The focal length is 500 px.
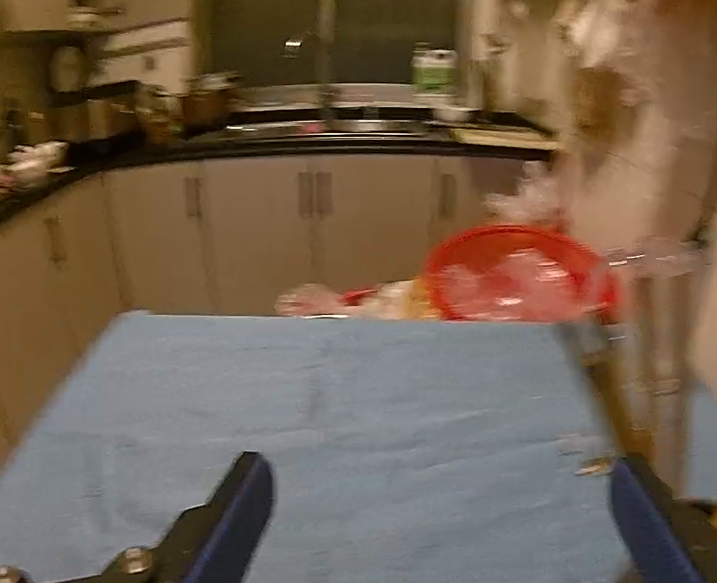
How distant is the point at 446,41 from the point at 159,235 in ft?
4.358

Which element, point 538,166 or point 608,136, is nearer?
point 608,136

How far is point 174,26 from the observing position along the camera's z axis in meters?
1.762

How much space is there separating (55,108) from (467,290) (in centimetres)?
150.3

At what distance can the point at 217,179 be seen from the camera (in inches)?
58.42

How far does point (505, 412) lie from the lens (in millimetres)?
433

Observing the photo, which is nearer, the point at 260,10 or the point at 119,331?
the point at 119,331

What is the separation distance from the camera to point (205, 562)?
0.253ft

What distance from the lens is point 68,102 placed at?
1361mm

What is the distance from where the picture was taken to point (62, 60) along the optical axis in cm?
160.3

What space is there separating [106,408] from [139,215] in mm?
1269

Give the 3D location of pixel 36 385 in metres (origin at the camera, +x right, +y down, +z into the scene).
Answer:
(-0.898, 0.231, 1.143)

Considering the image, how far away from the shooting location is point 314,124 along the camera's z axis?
63.94 inches

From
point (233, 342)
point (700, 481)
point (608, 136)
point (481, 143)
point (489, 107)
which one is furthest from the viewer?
point (489, 107)

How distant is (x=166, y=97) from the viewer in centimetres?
176.3

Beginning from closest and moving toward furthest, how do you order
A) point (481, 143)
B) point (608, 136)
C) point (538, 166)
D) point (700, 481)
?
point (700, 481), point (608, 136), point (538, 166), point (481, 143)

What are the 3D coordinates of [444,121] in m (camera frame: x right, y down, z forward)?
(0.285, -0.600, 1.661)

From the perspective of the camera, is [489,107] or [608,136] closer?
[608,136]

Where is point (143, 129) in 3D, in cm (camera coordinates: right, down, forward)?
(-74.4, -55.0, 152.6)

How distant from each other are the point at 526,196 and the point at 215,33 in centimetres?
151.2

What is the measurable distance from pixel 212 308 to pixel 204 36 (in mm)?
1162

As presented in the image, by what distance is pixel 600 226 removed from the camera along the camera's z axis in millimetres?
1032

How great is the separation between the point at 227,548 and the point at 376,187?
1421 millimetres
